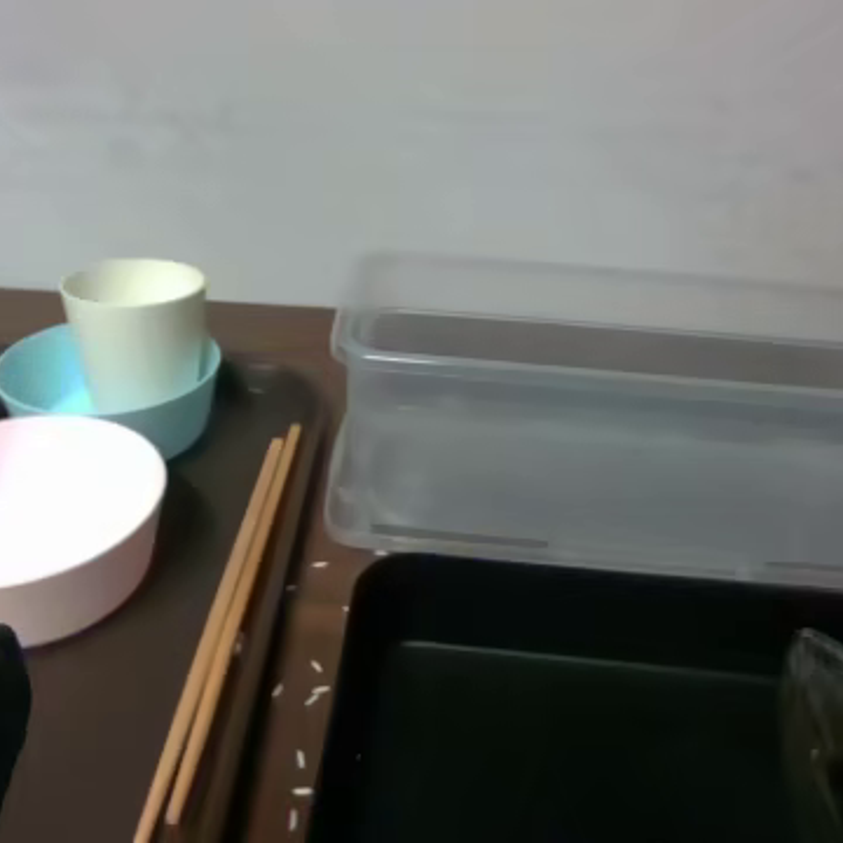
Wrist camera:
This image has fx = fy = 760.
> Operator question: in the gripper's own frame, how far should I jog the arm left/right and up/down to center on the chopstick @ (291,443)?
left by 5.8 centimetres and down by 12.0 centimetres
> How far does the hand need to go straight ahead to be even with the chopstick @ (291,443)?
about 31.2 centimetres
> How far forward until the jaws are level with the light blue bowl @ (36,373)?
about 32.2 centimetres
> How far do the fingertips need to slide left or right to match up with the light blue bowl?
left by 20.0 centimetres
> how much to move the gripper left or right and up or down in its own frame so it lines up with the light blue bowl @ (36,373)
left by 20.0 centimetres and down by 8.2 centimetres
